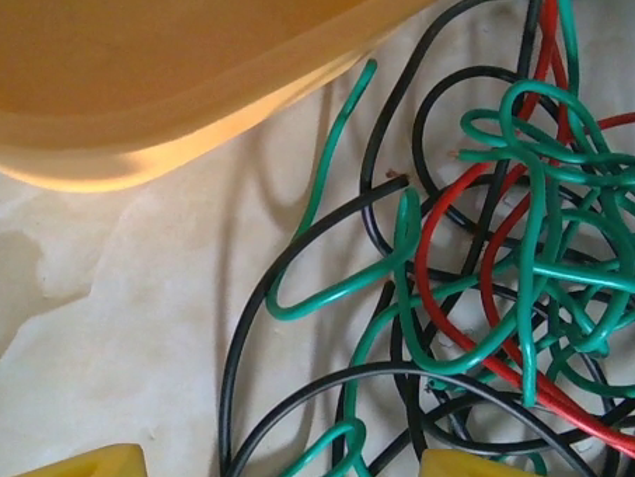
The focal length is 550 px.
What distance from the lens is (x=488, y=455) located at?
153mm

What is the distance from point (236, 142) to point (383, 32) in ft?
0.214

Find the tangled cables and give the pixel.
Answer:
[547, 270]

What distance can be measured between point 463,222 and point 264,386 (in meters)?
0.079

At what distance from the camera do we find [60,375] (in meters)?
0.133

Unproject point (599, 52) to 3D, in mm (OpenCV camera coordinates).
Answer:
(101, -66, 209)

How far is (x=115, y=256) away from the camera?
0.143 m

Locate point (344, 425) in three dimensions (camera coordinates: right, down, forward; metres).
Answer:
(0.007, 0.050, 0.144)

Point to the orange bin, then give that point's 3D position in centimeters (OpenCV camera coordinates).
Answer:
[119, 59], at (-5.4, -4.9, 15.1)

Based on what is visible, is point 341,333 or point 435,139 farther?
point 435,139

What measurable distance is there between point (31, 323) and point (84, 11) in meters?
0.086

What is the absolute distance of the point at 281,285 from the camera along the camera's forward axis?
15.5cm

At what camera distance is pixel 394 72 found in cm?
18.1

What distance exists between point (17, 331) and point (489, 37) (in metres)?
0.174

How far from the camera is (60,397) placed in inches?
5.18

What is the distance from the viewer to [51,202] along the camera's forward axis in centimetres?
14.1

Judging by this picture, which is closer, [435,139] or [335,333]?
[335,333]

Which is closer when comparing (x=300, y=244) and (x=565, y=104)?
(x=300, y=244)

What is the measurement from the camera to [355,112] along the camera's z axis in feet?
0.569
